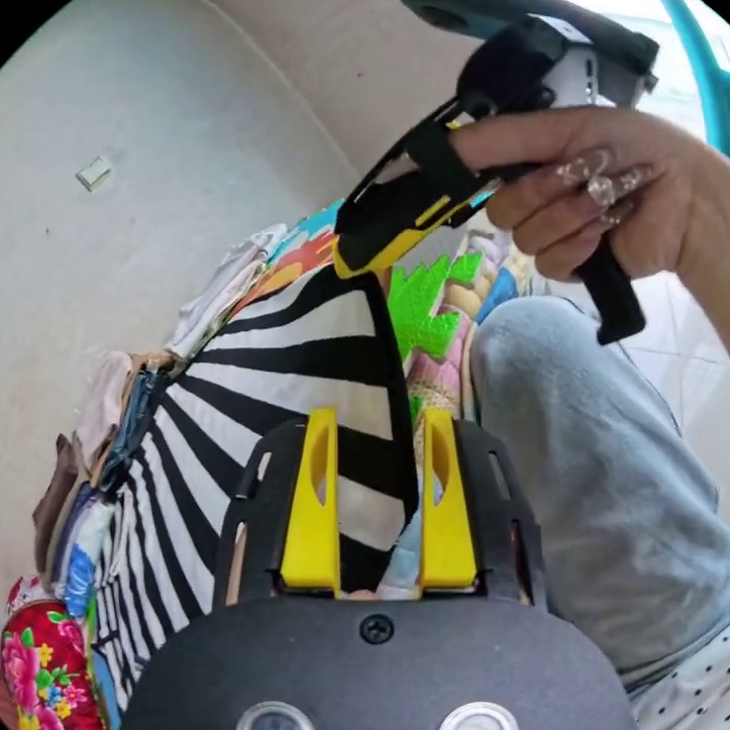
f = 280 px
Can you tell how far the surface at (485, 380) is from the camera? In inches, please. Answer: 10.5 in
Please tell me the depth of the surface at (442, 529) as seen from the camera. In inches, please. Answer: 2.5 in
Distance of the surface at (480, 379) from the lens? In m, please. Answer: 0.272 m
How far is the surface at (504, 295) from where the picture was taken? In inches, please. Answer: 13.3 in
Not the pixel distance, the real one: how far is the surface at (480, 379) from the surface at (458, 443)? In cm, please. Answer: 19.9 cm
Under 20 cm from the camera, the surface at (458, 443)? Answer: yes
